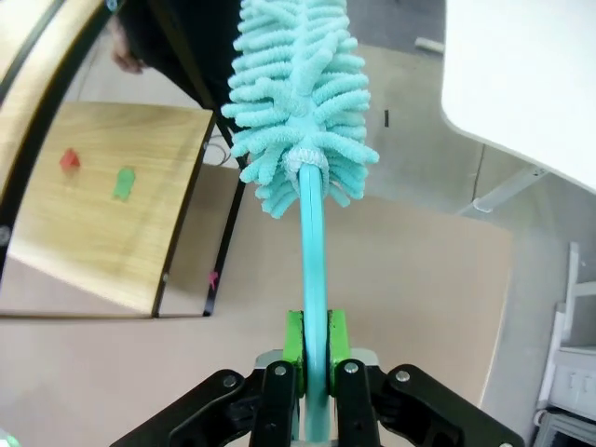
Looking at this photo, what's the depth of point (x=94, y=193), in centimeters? 32.5
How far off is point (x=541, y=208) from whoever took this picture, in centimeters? 111.8
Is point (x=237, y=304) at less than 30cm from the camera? No
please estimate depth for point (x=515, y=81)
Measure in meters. 0.419
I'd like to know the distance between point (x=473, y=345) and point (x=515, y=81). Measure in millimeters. 409
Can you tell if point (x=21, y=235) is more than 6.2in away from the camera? Yes
